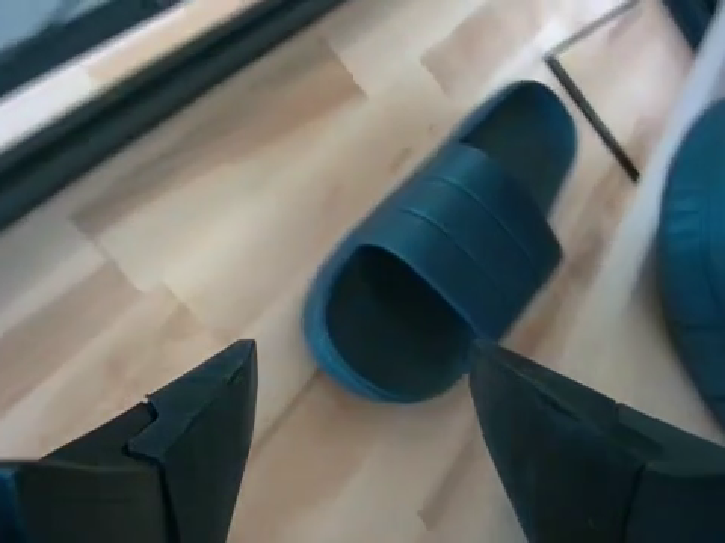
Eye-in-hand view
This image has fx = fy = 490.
1. Find the depth of the spot at (363, 112). Tell me briefly.
0.290 m from the camera.
2. From where this photo was taken, how far away is the spot at (311, 216)? Tell me briefly.
About 0.257 m.
3. Find the depth of the spot at (49, 312). Tell me briefly.
0.184 m, roughly.
4. The spot at (379, 136) farther than the spot at (259, 138) by? Tell me briefly.
About 0.044 m.
5. How far is the spot at (6, 122) from me, looking through this camera? Tell me briefly.
Approximately 0.182 m.
6. Need depth of the spot at (144, 83) from the camera. Answer in a sentence.
It's about 0.208 m away.
